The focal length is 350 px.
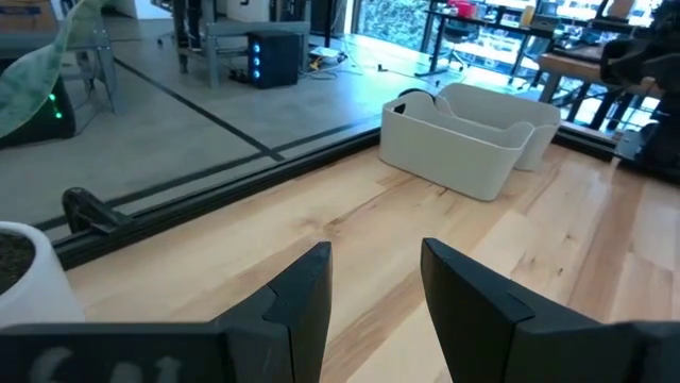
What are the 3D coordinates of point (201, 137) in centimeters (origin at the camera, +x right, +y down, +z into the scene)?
(-95.7, -38.2, 231.2)

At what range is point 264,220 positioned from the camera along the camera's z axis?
1.207 ft

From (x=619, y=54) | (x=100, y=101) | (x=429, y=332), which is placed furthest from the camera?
(x=100, y=101)

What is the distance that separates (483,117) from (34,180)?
2.124m

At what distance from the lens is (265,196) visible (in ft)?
1.334

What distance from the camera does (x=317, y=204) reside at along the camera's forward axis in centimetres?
40.4

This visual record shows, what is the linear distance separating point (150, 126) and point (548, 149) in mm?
2470

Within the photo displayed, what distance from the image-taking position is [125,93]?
2830mm

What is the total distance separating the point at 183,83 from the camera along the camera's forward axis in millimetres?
3183

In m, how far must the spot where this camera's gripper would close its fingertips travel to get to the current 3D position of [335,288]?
0.202

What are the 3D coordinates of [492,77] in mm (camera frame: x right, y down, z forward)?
(1841, -1450, 4232)

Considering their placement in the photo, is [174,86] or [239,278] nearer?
[239,278]

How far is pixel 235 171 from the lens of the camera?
1.992 m

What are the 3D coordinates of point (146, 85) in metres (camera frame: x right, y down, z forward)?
(-1.746, -0.963, 3.021)

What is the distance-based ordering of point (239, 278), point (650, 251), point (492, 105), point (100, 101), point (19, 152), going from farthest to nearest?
point (100, 101), point (19, 152), point (492, 105), point (650, 251), point (239, 278)

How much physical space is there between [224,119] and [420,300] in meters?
2.570

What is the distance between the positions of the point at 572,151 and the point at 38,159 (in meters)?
2.471

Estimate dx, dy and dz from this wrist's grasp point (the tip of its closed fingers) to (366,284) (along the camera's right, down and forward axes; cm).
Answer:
(1.0, 6.2, 20.0)

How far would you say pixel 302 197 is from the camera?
0.414 meters

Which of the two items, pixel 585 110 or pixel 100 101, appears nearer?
pixel 100 101

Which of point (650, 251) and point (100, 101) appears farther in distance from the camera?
point (100, 101)

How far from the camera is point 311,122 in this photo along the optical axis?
271.7 cm

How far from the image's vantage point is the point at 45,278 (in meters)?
0.197

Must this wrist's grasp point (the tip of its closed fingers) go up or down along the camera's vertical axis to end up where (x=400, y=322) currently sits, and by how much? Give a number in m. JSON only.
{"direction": "down", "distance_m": 0.085}

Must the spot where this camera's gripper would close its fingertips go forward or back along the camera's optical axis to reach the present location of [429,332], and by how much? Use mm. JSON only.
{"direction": "forward", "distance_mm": 165}

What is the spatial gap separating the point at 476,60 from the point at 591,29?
5.414 feet

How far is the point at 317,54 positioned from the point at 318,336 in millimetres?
4442
